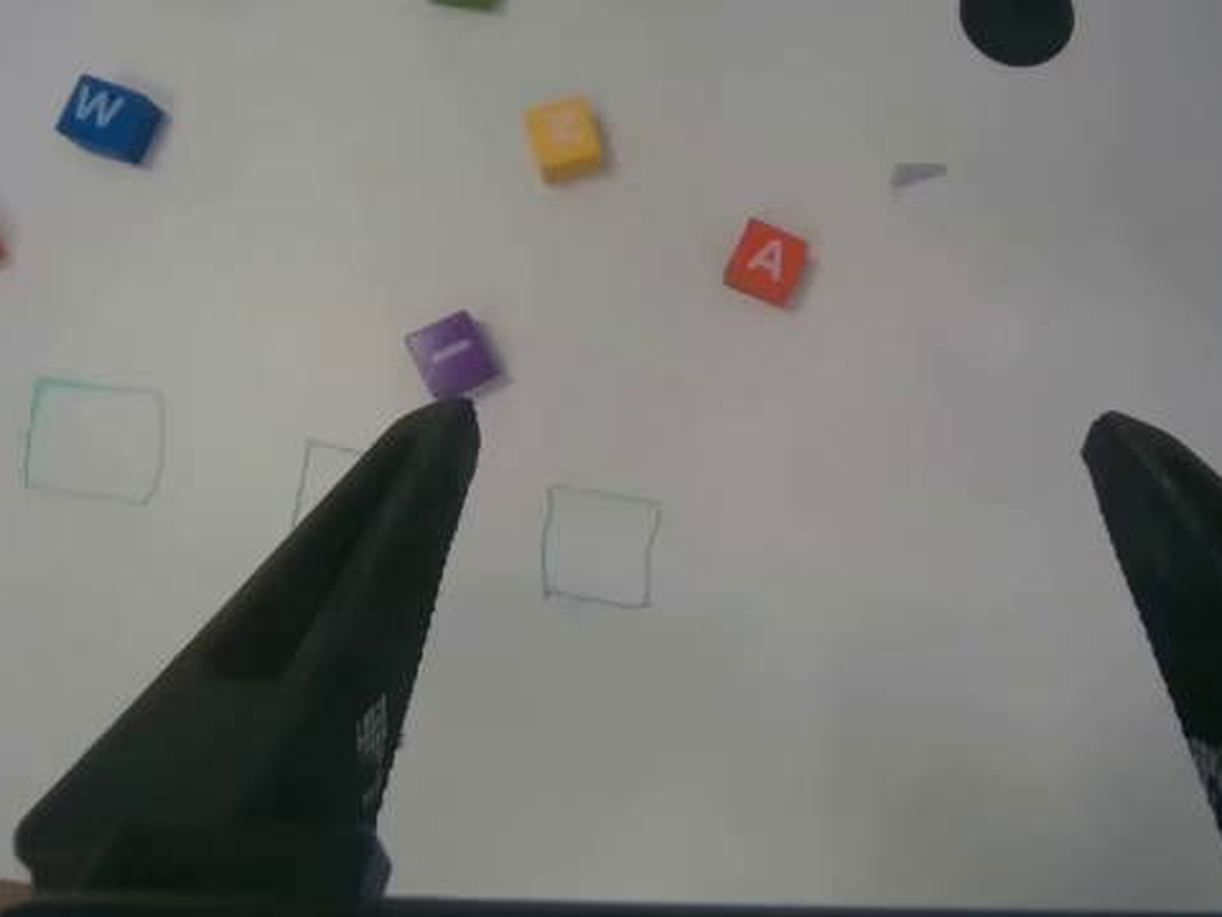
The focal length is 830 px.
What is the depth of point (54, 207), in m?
0.376
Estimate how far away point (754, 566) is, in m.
0.373
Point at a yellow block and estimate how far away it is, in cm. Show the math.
Pixel: (561, 126)
Edges: (555, 103), (575, 174)
Span in the image = sqrt((575 - 555)**2 + (174 - 103)**2) = 74 px
Actual span ~ 3.3 cm
Depth = focal length * actual span / span in the image = 830 * 3.3 / 74 = 37.0 cm
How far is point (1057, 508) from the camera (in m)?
0.385
